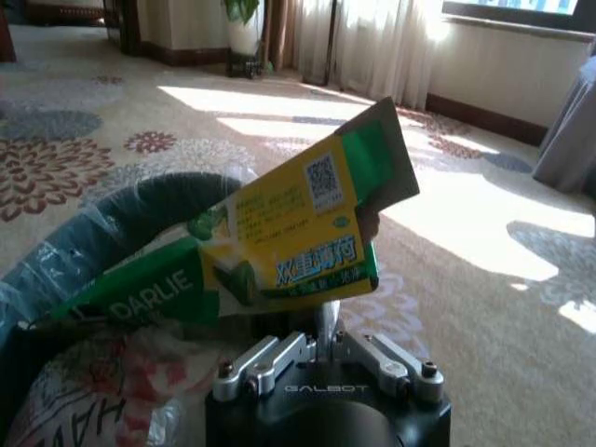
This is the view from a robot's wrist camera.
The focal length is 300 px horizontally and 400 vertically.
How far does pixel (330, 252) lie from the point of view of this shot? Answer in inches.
Maybe 5.7in.

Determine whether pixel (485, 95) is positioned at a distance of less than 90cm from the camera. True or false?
false

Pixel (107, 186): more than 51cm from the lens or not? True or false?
true

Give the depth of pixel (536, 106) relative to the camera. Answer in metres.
Around 1.910m.

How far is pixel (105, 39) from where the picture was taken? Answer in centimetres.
About 309.2cm from the camera.

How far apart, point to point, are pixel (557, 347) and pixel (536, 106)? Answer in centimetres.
The distance is about 169.0cm.

